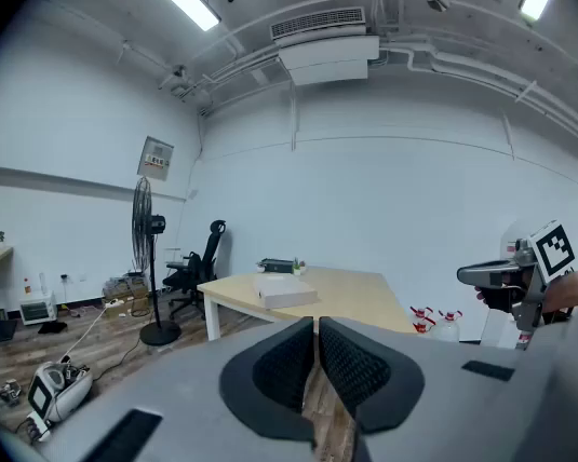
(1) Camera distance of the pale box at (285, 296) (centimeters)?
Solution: It's 62.2 centimeters away.
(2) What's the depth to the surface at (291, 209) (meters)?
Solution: 1.750 meters or so.
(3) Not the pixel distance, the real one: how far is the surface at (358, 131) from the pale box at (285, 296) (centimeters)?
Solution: 175.4 centimeters
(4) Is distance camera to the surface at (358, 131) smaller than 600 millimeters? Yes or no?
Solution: no
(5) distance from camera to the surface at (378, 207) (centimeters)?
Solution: Roughly 137.7 centimeters.
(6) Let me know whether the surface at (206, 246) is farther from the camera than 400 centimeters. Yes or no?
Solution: no
